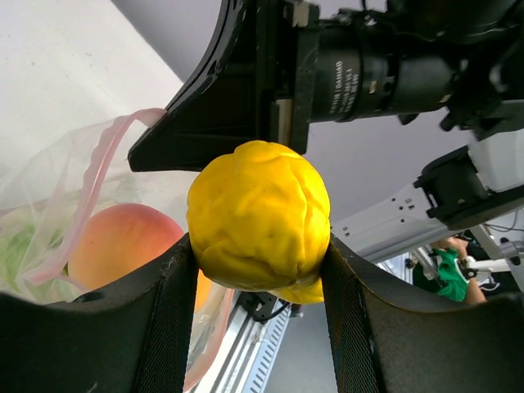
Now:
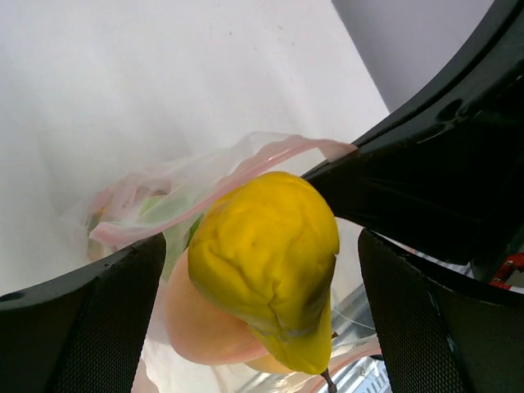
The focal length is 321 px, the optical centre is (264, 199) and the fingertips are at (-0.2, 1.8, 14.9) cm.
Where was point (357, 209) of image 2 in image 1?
[184, 158]
